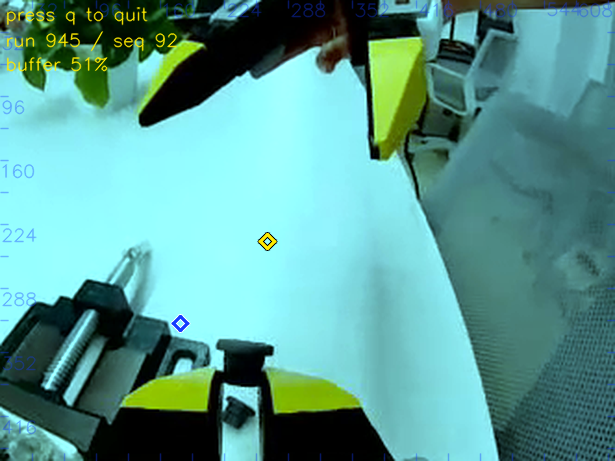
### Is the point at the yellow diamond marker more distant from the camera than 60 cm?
No

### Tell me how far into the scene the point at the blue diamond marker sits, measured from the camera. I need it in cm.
25.3 cm

